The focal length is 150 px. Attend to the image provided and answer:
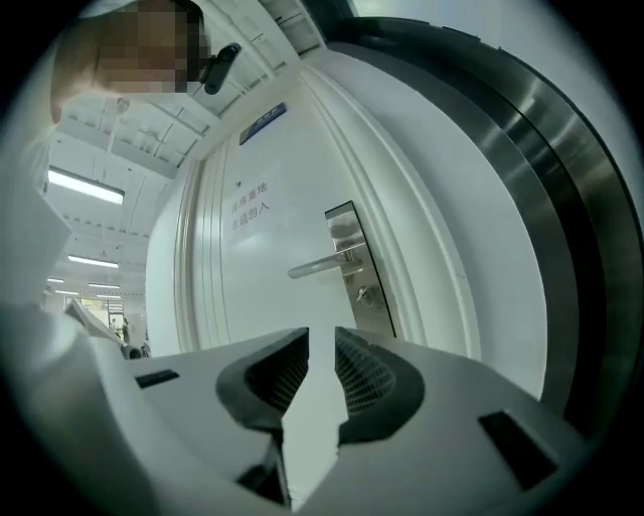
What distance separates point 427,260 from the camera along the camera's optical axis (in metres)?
0.21

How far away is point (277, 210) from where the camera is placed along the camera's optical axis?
425 mm

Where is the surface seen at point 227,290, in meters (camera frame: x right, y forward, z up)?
(-0.325, 0.468, -0.122)

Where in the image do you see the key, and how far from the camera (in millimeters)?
(361, 294), 282 millimeters

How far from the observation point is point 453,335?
0.17 metres

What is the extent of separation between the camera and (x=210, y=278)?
52.9 cm

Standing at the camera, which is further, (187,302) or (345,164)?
(187,302)

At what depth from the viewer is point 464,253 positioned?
199 millimetres

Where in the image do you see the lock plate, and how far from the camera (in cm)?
[355, 267], 29.6 cm

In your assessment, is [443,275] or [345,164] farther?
[345,164]

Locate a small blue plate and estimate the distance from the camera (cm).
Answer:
(264,123), 56.9 cm

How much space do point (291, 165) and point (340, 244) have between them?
315 millimetres

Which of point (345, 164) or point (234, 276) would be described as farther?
point (234, 276)

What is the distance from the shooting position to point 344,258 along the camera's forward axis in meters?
0.26

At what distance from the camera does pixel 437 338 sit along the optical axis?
0.19m

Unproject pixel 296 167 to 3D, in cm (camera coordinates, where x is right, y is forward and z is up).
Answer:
(-7.9, 42.5, 26.8)

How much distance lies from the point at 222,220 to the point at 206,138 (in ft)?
3.75

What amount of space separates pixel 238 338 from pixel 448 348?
1.762 feet

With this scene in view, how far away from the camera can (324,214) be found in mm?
358

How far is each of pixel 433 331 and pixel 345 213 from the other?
28.2 cm
